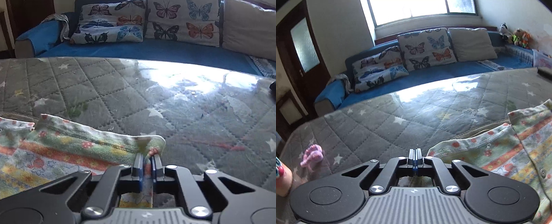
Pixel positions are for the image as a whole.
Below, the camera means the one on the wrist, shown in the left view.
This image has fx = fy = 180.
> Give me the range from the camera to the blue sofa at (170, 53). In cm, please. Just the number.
115.2
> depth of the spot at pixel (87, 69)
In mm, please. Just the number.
323
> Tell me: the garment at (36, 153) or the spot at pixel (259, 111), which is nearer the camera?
garment at (36, 153)
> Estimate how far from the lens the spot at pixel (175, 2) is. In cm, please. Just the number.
123.5
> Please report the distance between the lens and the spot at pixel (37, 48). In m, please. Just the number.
1.142
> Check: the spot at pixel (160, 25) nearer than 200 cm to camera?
Yes.
